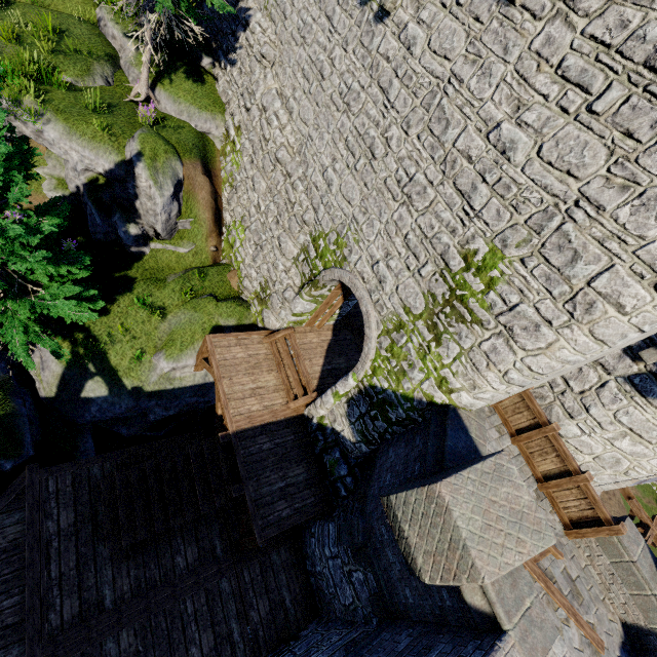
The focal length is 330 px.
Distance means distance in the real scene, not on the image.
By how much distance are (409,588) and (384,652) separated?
104cm

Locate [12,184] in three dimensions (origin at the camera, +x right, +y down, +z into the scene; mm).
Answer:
(-5972, -2729, 6215)

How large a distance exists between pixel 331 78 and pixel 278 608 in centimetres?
1492

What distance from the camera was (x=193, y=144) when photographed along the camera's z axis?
11.9 m

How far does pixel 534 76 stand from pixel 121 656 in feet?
46.1

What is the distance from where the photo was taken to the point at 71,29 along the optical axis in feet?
39.7

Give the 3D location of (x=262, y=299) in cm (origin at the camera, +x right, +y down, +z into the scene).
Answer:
(-245, -108, 1213)

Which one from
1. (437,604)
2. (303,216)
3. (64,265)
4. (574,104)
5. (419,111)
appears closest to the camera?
(574,104)

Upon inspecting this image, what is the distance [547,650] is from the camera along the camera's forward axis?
15.9 feet

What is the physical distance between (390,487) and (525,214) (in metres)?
5.90

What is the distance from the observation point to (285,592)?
959 centimetres

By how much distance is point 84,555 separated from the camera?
315 inches

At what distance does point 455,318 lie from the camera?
652cm

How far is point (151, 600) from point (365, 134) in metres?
12.7

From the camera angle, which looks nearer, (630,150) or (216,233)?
(630,150)

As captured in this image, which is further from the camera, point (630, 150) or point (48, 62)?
point (48, 62)

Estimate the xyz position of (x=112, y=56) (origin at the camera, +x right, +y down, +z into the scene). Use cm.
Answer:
(-816, -1025, 1240)

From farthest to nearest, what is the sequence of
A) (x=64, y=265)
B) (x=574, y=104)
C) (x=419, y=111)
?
1. (x=64, y=265)
2. (x=419, y=111)
3. (x=574, y=104)

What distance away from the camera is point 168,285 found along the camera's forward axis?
11852mm

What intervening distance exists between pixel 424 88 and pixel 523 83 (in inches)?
82.9

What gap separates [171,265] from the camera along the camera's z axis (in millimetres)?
12492

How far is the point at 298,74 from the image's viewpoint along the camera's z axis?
407 inches
